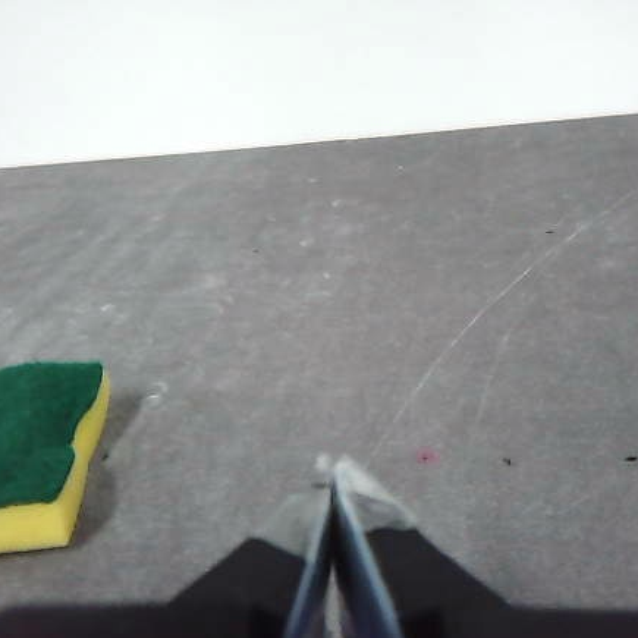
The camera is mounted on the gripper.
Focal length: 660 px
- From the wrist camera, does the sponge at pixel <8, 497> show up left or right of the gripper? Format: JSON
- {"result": "left"}
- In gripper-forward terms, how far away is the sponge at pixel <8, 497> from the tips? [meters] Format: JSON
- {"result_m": 0.113}
